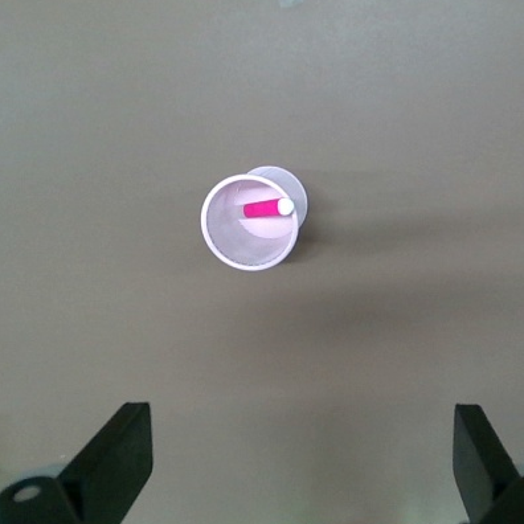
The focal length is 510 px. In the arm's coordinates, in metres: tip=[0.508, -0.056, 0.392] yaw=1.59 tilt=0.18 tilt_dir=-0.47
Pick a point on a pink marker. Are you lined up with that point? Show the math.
Pink marker: at (275, 207)
Spot straight below the gripper: (359, 187)
Offset right in the picture ~ -0.074 m
Offset up in the picture ~ -0.004 m
Picture right, in the arm's axes = (cos(yaw), sin(yaw)) = (cos(1.59), sin(1.59)) = (-0.019, 1.000)
Picture up, in the arm's axes = (-sin(yaw), cos(yaw)) = (-1.000, -0.019)
Move = offset right * picture right + offset up * picture up = -0.074 * (-0.019, 1.000) + (-0.004) * (-1.000, -0.019) = (0.005, -0.074) m
Target = tip + move = (0.508, -0.056) + (0.005, -0.074) = (0.513, -0.130) m
Length of the move = sqrt(0.005**2 + (-0.074)**2) = 0.074 m
Lined up (within 0.02 m)? 0.074 >= 0.02, so no
